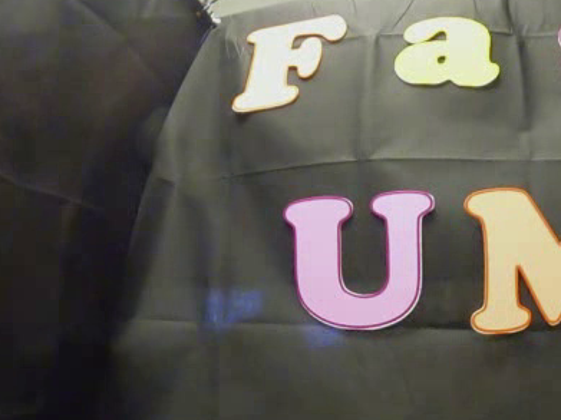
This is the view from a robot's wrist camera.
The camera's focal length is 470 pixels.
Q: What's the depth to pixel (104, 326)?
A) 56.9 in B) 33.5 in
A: B)
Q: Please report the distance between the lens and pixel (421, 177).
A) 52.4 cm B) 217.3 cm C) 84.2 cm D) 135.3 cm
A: C)
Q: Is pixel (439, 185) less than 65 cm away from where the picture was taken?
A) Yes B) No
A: B)
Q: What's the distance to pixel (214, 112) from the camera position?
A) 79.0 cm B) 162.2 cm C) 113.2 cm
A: C)
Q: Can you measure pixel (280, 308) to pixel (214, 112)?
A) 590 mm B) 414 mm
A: A)
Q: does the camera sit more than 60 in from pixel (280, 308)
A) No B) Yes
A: A)
